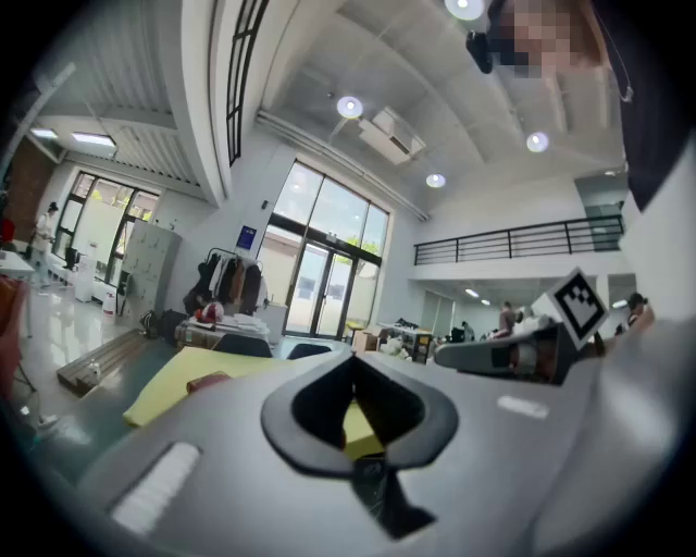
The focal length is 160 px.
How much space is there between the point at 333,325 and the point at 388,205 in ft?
13.830

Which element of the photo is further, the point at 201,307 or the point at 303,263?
the point at 303,263

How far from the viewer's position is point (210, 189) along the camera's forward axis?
6.521 feet

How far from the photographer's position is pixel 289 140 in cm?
340.5

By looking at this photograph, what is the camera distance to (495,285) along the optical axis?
389.4cm

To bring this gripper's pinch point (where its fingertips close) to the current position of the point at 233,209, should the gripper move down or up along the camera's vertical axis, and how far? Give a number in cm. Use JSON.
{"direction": "up", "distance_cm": 131.6}

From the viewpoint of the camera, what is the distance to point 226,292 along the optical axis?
7.673 feet

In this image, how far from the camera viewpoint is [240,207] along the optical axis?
2.855m

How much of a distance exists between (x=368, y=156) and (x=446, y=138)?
2.353 metres

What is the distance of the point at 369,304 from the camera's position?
16.256 ft

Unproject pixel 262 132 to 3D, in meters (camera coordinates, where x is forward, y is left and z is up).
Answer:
(2.976, 2.163, 3.422)

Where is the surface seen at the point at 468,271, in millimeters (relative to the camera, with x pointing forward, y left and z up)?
(3876, -3168, 7)

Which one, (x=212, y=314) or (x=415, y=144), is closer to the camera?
(x=212, y=314)

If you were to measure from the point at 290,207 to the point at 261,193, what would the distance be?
80.2 cm

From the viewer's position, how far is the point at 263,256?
3396 millimetres

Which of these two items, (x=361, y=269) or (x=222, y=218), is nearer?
(x=222, y=218)

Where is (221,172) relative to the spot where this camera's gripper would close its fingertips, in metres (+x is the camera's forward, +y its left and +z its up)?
(1.830, 2.057, 1.625)

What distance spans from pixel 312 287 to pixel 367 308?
6.040ft

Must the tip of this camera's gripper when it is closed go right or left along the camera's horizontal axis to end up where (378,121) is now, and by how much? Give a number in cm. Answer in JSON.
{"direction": "right", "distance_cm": 63.3}

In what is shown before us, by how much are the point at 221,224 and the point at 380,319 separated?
466.5 centimetres

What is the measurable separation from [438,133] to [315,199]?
3842 millimetres

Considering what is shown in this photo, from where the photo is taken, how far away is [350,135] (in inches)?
151.05

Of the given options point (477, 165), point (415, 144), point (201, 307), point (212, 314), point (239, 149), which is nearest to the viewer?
point (212, 314)

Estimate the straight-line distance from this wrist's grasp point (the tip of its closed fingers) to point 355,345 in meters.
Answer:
4.190

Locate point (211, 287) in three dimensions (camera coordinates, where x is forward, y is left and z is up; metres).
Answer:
(2.156, 2.243, -0.259)

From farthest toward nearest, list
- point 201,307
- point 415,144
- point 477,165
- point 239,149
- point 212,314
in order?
point 477,165
point 415,144
point 239,149
point 201,307
point 212,314

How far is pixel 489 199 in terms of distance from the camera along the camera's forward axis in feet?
12.324
